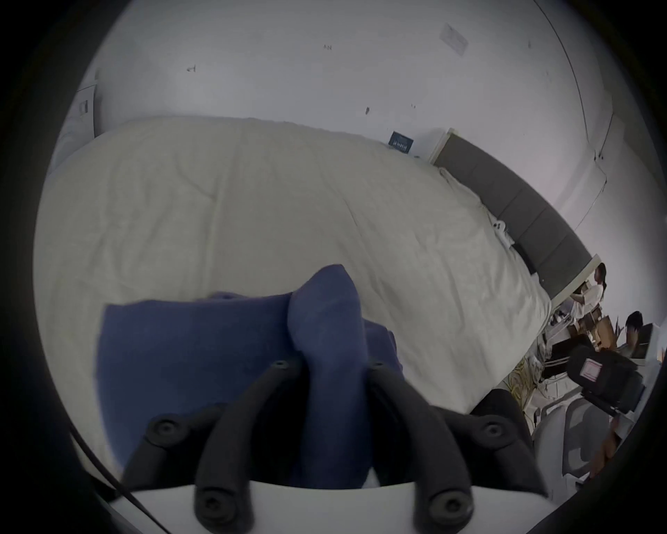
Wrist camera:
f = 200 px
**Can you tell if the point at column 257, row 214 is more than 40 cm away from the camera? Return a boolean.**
False

